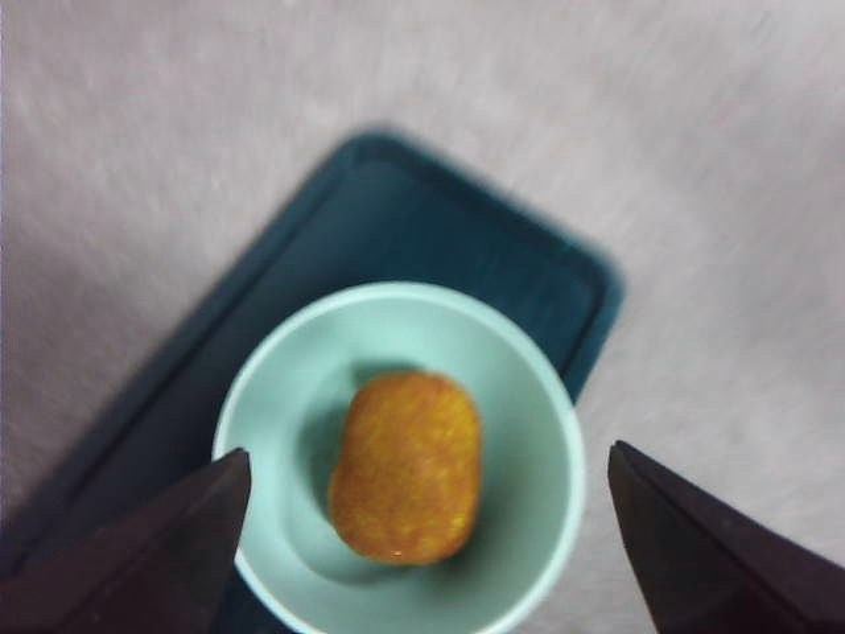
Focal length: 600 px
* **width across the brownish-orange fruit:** 5 cm
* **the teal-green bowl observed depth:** 23 cm
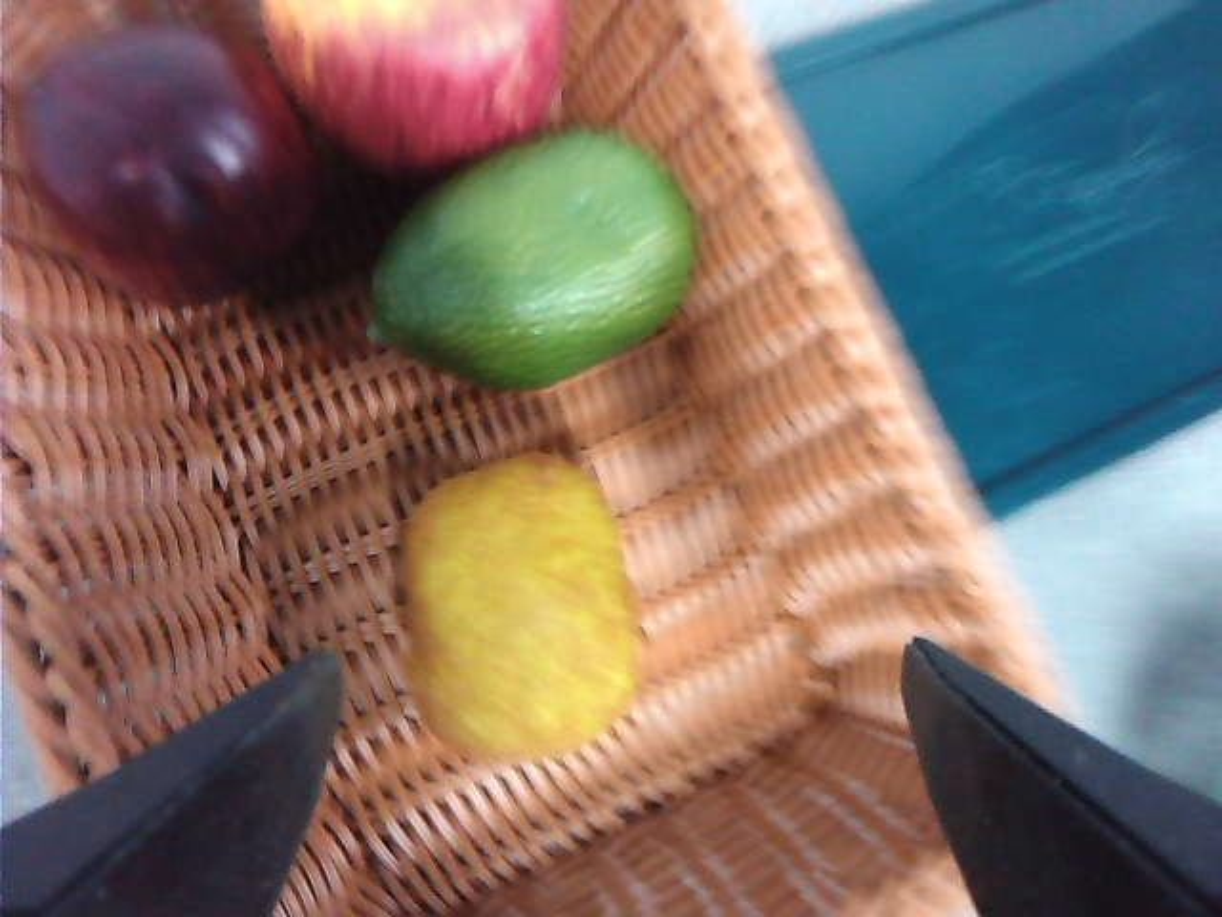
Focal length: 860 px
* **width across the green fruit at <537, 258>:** 5 cm
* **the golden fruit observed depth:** 19 cm
